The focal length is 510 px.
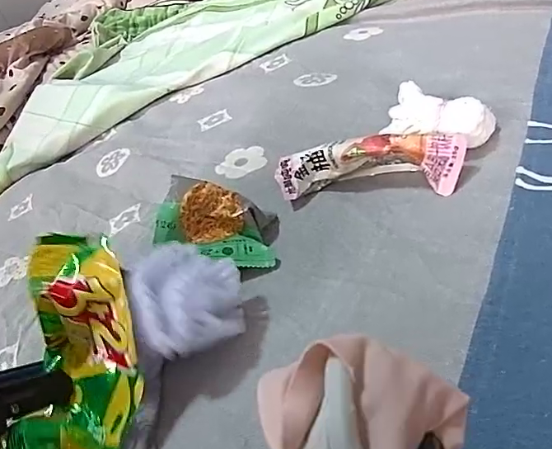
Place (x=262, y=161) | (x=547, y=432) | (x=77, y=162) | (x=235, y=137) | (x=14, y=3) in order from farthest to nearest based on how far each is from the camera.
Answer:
(x=14, y=3), (x=77, y=162), (x=235, y=137), (x=262, y=161), (x=547, y=432)

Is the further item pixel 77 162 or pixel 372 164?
pixel 77 162

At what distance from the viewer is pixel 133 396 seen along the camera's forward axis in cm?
22.5

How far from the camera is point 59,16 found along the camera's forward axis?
3.854 ft

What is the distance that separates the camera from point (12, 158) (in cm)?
64.2

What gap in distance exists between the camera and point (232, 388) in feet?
0.787

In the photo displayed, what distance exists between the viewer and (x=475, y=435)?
0.173 metres

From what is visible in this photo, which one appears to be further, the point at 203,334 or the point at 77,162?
the point at 77,162

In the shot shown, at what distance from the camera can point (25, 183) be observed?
0.598 meters

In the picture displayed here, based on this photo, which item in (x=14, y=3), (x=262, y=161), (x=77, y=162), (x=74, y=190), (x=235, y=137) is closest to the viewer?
(x=262, y=161)

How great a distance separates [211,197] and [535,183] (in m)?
0.202

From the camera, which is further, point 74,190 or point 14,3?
point 14,3

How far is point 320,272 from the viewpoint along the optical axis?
28.6 cm

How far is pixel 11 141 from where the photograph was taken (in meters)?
0.665

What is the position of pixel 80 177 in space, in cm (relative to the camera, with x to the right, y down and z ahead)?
(-22.2, -6.1, 54.6)

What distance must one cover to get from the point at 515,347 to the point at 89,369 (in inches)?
7.93

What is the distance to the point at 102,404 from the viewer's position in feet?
0.738

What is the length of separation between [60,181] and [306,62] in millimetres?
310

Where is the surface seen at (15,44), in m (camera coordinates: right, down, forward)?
(-0.599, -0.433, 1.000)

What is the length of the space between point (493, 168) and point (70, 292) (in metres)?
0.255

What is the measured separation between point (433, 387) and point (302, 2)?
72.8 centimetres

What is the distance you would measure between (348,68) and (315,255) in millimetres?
286

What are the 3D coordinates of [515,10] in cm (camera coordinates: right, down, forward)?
(26.0, -26.3, 50.6)
